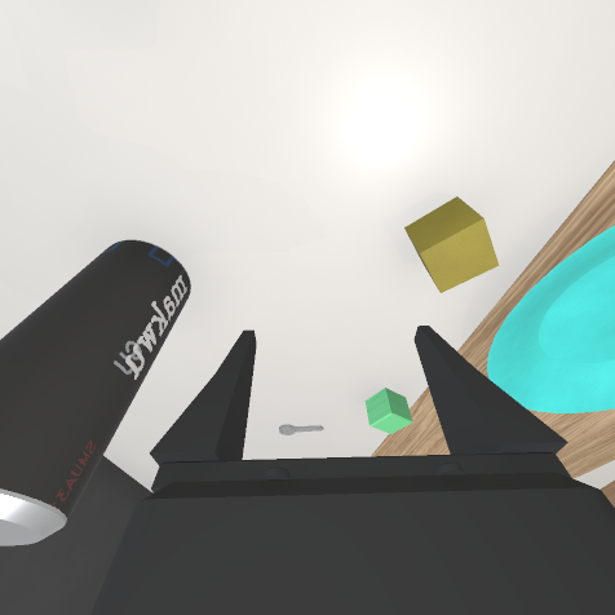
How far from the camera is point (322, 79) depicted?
12.2 cm

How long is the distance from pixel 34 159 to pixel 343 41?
15.6cm

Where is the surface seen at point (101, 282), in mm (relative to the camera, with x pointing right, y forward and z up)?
(-96, 132, 12)

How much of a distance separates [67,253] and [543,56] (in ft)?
0.86

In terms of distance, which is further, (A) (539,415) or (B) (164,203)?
(A) (539,415)

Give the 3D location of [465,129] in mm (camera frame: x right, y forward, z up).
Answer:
(74, 133, 83)

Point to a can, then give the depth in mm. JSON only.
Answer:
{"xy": [56, 396], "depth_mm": 93}

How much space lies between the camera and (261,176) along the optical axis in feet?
0.48

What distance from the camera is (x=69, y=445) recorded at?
9.1cm

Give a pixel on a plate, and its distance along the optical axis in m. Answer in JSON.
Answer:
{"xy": [594, 323], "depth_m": 0.203}

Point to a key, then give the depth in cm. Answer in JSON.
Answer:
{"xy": [293, 429], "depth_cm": 30.6}

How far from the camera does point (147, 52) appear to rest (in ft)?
0.38

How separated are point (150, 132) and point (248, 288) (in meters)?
0.10

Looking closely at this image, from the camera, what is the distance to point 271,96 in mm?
126

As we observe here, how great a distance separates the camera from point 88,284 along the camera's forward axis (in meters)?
0.13

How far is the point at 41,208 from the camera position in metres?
0.16

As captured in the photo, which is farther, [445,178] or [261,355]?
[261,355]

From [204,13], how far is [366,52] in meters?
0.06

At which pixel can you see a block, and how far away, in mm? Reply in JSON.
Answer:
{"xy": [388, 411], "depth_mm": 244}

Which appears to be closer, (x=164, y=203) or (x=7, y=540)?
(x=7, y=540)

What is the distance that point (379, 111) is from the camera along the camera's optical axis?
12.9 centimetres

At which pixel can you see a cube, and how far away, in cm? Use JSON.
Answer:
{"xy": [452, 244], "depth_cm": 13.6}
